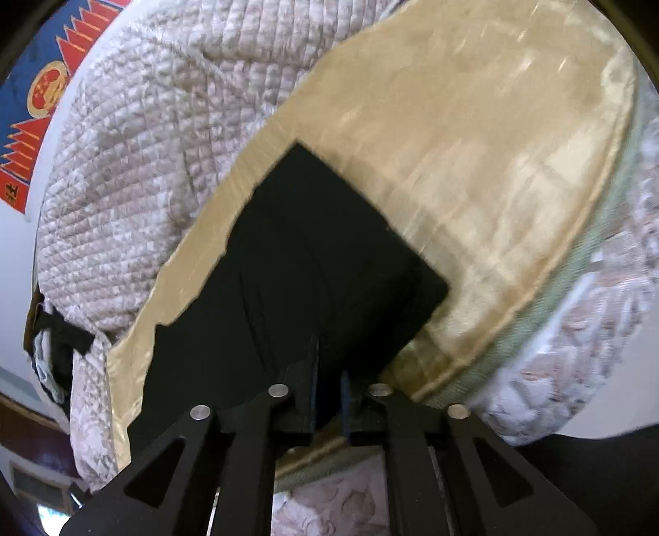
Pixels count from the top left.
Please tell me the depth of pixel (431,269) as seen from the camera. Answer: 10.7 centimeters.
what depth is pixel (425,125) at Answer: 13.6 centimeters.
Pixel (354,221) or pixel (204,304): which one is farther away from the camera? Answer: Pixel (204,304).
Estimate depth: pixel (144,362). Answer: 40.8 centimeters.
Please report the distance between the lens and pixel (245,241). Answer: 20.5 centimeters.
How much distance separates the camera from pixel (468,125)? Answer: 11.3 centimeters.
